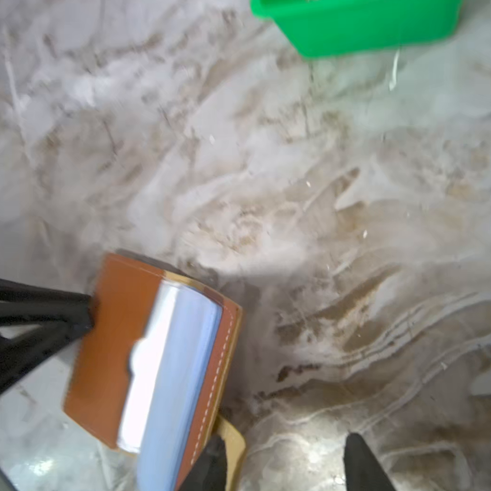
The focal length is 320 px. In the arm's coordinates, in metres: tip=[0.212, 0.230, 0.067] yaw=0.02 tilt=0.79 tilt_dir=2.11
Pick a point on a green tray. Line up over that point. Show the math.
Green tray: at (366, 18)
Where the gripper would land: (343, 415)
Error right in the picture ~ 0.024 m
Error up in the picture ~ 0.158 m
Picture right, in the arm's axes = (cos(yaw), sin(yaw)) = (cos(0.02), sin(0.02)) = (1.000, 0.020)
Picture up, in the arm's axes = (-sin(yaw), cos(yaw)) = (-0.020, 1.000)
Move = error right * picture right + error up * picture up = 0.024 * (1.000, 0.020) + 0.158 * (-0.020, 1.000) = (0.021, 0.158) m
Target = tip + move = (0.212, 0.230) + (0.021, 0.158) = (0.233, 0.388) m
Distance to move = sqrt(0.021**2 + 0.158**2) = 0.159 m
Lined up to begin with (within 0.02 m)? 0.159 >= 0.02, so no
